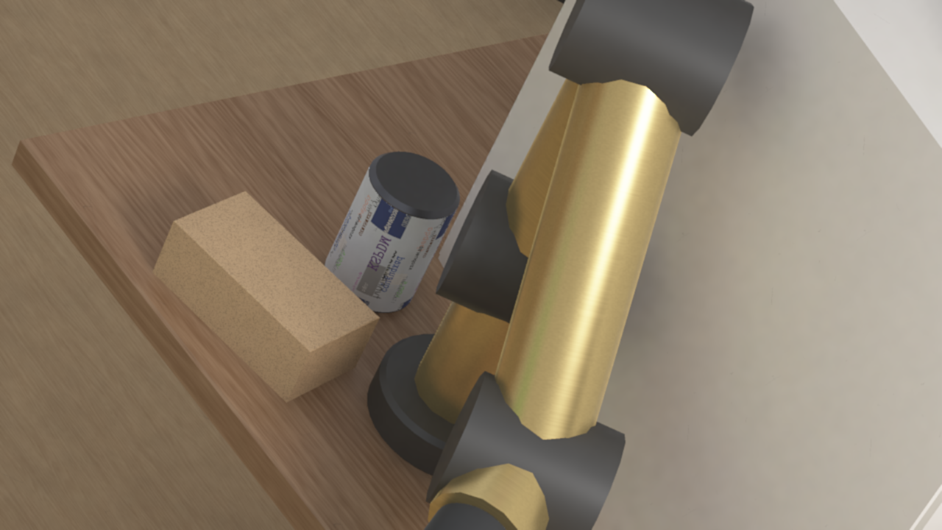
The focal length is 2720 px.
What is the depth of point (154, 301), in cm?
202.6
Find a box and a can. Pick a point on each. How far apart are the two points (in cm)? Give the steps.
Box: pixel (265, 295), depth ~ 199.1 cm
Can: pixel (393, 230), depth ~ 205.2 cm
Difference across the image ~ 10.4 cm
Depth difference = 205.2 - 199.1 = 6.1 cm
Straight-line distance = sqrt(difference across the image**2 + depth difference**2) = sqrt(10.4**2 + 6.1**2) = 12.1 cm
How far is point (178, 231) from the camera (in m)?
2.02
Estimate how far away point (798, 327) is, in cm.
180.9
